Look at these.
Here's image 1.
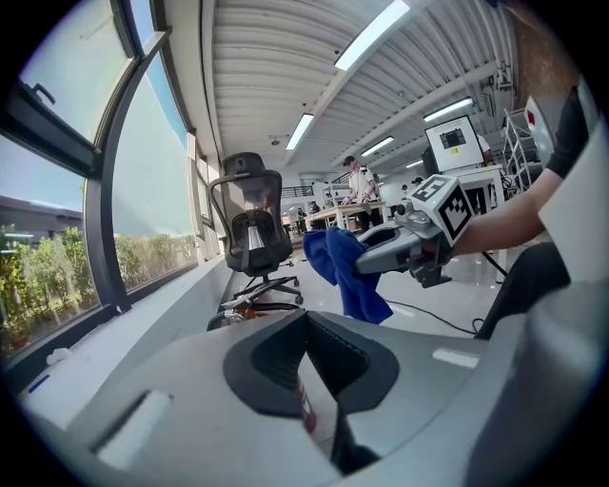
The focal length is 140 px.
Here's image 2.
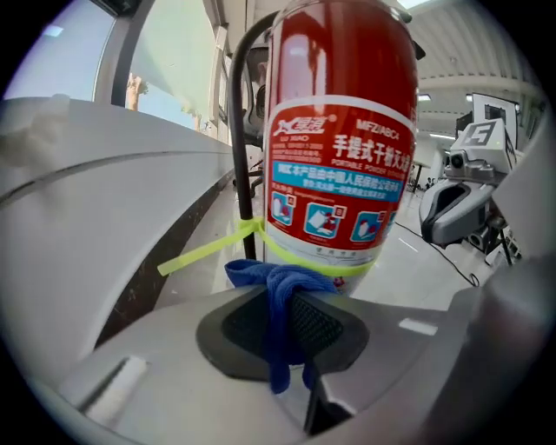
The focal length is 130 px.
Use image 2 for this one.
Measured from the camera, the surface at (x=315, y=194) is seven centimetres away.
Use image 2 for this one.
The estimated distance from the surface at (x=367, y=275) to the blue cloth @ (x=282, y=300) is thirty-six centimetres.
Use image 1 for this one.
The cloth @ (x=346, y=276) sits eighteen centimetres from the camera.
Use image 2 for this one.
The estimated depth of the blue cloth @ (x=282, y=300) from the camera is nine centimetres.
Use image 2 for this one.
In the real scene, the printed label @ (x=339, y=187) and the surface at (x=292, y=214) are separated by three centimetres, point to point.
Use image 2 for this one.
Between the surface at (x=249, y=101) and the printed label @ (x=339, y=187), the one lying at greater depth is the surface at (x=249, y=101).
